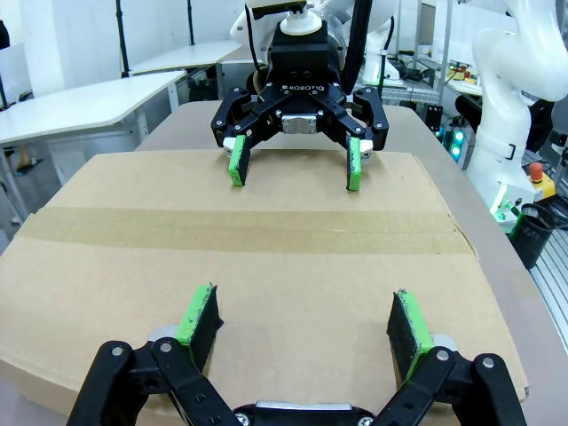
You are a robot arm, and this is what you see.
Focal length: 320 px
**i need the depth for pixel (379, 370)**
12.3 cm

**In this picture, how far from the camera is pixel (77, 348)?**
12.9 cm

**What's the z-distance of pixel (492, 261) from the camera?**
32.1 cm

